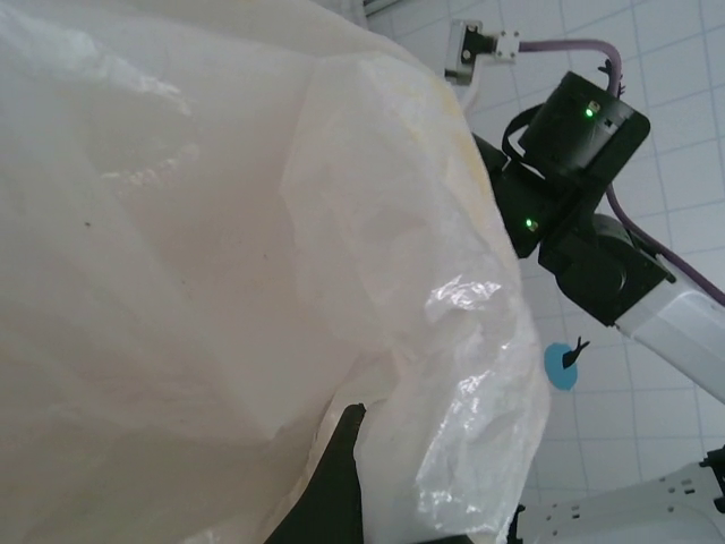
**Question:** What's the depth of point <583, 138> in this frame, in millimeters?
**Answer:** About 295 mm

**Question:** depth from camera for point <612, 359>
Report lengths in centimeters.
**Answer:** About 70.2 cm

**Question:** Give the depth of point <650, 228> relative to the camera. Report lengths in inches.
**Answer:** About 25.7 in

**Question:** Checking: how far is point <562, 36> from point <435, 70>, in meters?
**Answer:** About 0.193 m

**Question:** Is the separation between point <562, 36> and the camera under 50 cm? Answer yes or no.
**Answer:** No

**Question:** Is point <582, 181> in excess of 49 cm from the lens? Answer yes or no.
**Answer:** No

